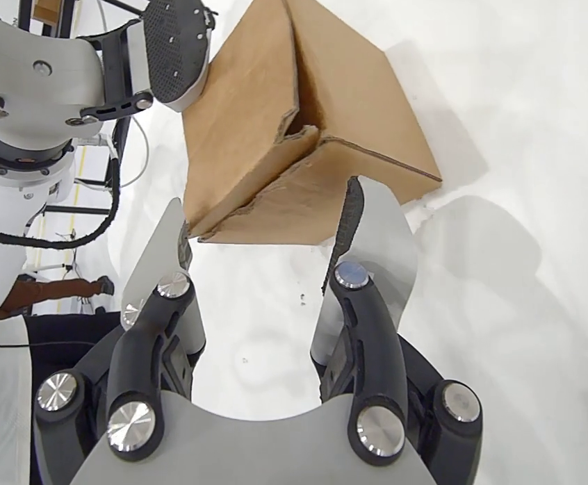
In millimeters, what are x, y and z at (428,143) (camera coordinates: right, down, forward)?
(61, -45, 151)

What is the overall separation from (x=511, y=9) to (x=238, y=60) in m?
0.11

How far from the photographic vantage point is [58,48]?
0.14 m

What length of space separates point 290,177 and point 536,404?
4.82 inches

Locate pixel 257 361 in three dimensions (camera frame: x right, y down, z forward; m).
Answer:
(-0.028, 0.081, 0.238)

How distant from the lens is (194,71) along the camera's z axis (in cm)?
14.1

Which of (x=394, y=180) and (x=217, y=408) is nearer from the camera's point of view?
(x=394, y=180)

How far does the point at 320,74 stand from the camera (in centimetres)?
10.8

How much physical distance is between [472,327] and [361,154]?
87mm

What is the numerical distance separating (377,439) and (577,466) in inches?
4.49

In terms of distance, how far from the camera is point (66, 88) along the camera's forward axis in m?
0.15

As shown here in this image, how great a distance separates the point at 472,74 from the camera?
13.5cm

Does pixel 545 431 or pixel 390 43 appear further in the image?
pixel 390 43

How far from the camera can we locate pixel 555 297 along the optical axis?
0.401 ft

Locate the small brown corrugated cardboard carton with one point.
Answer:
(297, 121)

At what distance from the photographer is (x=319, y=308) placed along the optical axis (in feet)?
0.65

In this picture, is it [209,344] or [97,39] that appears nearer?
[97,39]

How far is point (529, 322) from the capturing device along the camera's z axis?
0.421 feet
